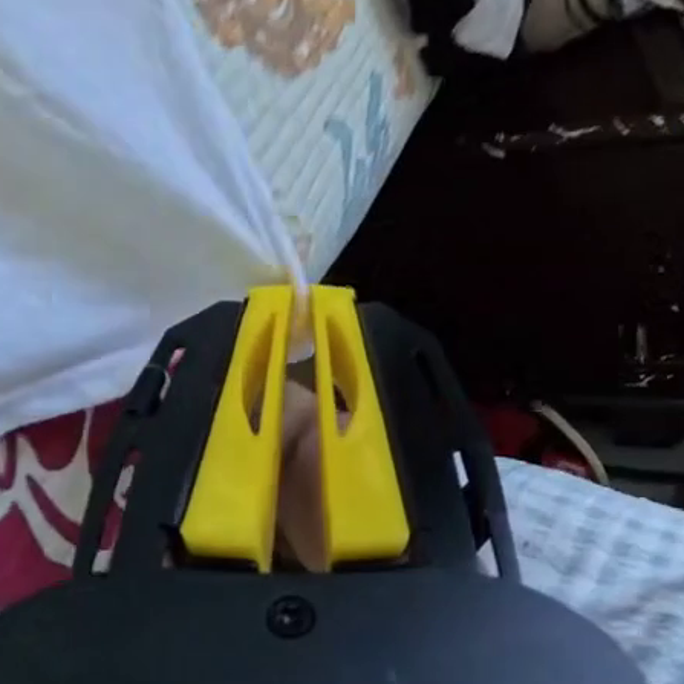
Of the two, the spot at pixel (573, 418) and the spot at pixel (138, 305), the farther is the spot at pixel (573, 418).
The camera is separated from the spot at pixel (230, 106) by 21.6 cm.
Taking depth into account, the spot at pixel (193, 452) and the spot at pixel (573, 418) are 103.0 cm apart.
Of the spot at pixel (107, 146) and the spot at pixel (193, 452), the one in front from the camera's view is the spot at pixel (193, 452).
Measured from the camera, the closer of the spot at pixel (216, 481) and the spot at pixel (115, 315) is the spot at pixel (216, 481).
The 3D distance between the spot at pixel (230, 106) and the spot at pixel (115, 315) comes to 13.6 cm.
